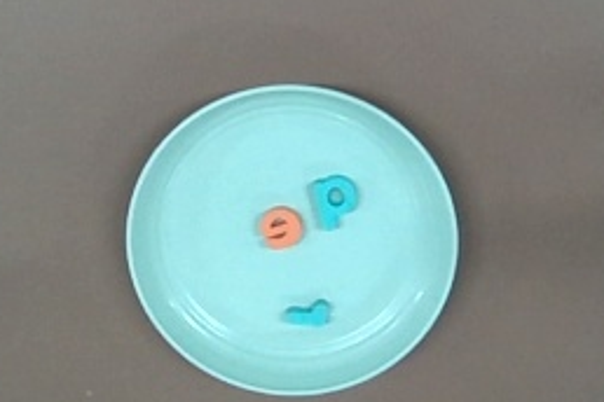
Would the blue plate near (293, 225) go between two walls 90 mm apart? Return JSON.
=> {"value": false}
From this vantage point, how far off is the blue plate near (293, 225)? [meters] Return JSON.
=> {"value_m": 0.56}
